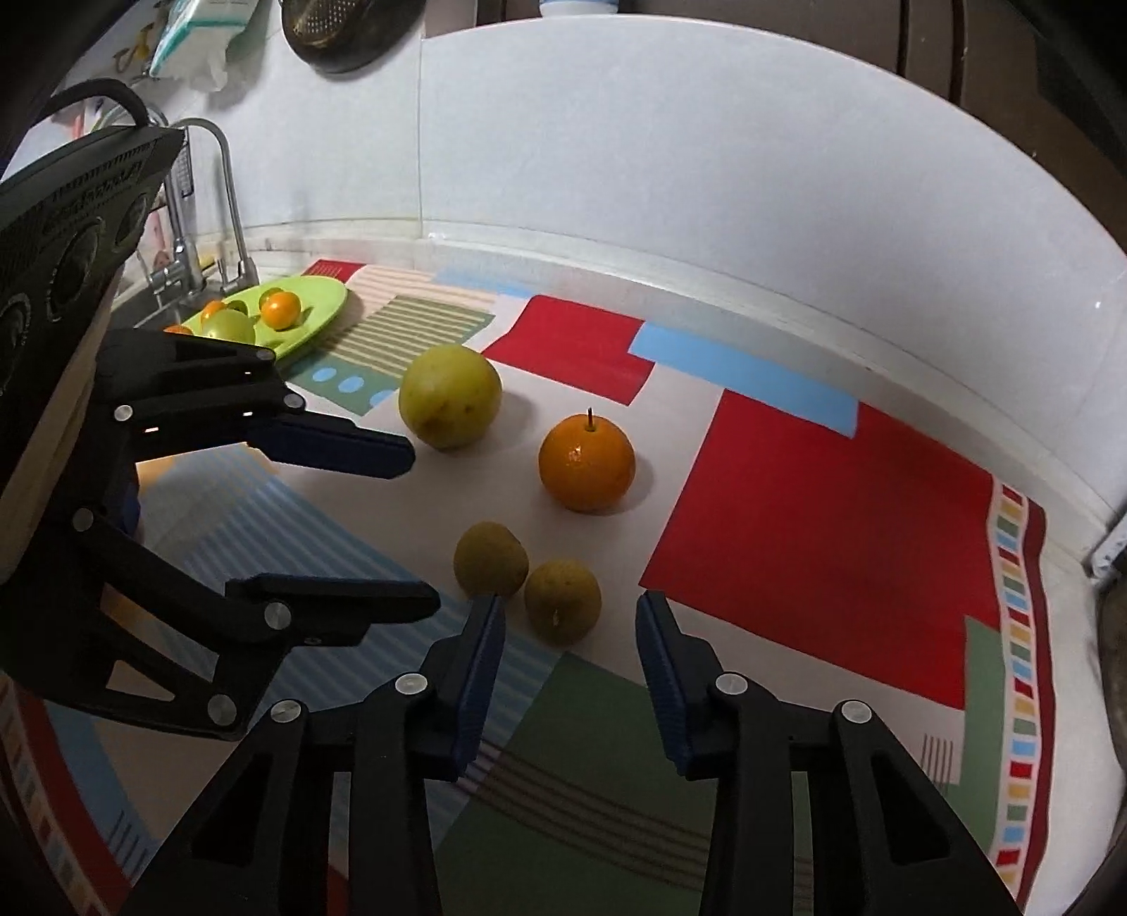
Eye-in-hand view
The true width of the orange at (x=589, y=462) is 4.0 centimetres.
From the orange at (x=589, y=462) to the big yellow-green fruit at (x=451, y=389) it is 6.8 centimetres.
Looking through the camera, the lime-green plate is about 31.0 centimetres away.
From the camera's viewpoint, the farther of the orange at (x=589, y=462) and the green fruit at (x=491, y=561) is the orange.
